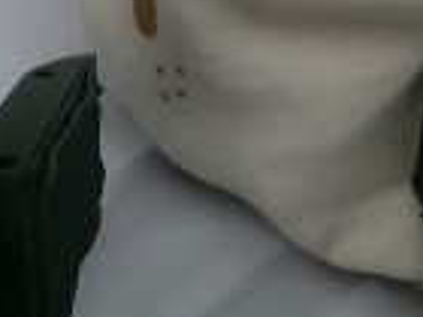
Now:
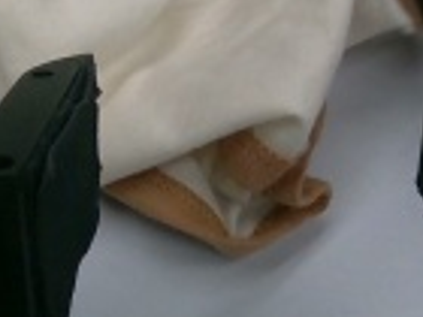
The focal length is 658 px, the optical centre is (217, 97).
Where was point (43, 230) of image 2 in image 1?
on the gripper
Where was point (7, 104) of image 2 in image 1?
on the gripper
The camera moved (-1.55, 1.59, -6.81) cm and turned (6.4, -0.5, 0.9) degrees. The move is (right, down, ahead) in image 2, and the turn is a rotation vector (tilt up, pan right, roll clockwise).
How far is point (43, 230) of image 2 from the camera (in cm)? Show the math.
In image 1: it moves with the camera, so can't triangulate
Depth ≈ 7.3 cm
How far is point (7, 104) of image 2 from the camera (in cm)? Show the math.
In image 1: it moves with the camera, so can't triangulate
Depth ≈ 8.5 cm
